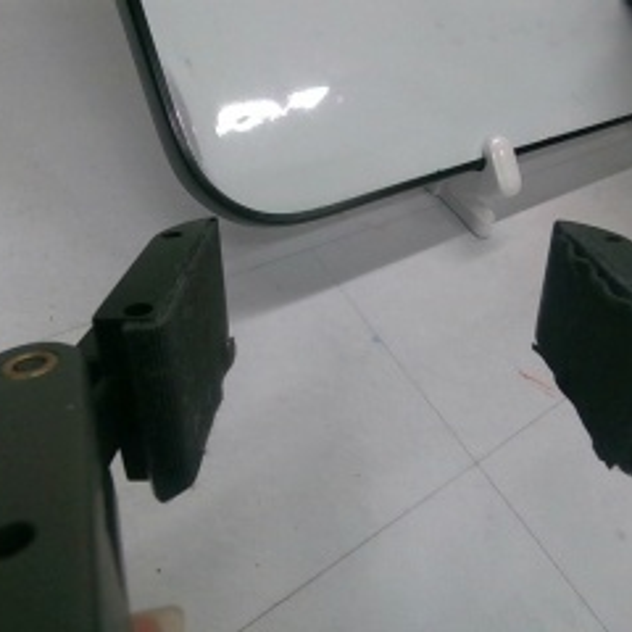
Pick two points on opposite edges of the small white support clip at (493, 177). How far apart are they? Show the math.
True size ≈ 3.4 cm
Edges: (455, 215), (515, 156)
Size in the image = √((515 − 455)² + (215 − 156)²) = 84 px
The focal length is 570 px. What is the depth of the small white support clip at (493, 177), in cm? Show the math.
Depth = focal length × true size ÷ size in the image = 570 × 3.4 ÷ 84 = 23.1 cm
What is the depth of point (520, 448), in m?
0.177
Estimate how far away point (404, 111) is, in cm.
19.1
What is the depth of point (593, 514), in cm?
17.0
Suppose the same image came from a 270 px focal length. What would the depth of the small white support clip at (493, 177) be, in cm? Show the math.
Depth = focal length × true size ÷ size in the image = 270 × 3.4 ÷ 84 = 10.9 cm
